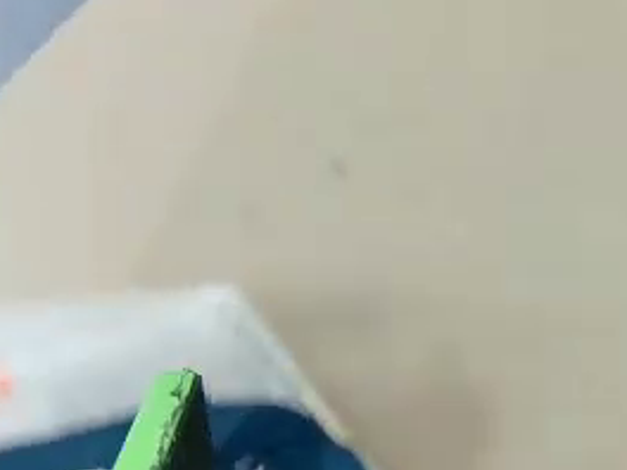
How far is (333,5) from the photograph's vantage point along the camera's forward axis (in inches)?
12.66

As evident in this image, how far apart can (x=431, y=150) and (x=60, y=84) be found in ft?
0.50

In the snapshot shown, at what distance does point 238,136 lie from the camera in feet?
1.08

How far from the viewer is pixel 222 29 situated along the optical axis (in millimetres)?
329

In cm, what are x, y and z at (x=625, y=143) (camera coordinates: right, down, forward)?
(11.6, -3.3, 30.5)

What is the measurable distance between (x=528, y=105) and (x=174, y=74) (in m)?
0.14

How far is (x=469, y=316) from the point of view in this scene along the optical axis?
316 millimetres

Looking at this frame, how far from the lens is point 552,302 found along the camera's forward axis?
1.019 feet

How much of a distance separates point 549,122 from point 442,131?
0.04 metres

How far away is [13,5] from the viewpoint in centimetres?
109.4

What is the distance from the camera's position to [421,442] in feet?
1.05

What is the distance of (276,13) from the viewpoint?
0.33 metres

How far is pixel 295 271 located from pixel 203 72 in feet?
0.28

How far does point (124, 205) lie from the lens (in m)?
0.34

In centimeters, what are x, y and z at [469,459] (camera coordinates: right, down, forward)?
(5.7, 8.6, 31.7)

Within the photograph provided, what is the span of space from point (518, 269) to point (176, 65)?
15.3cm

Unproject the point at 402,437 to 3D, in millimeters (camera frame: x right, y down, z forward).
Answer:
(32, 77, 321)

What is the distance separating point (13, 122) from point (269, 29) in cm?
11.5
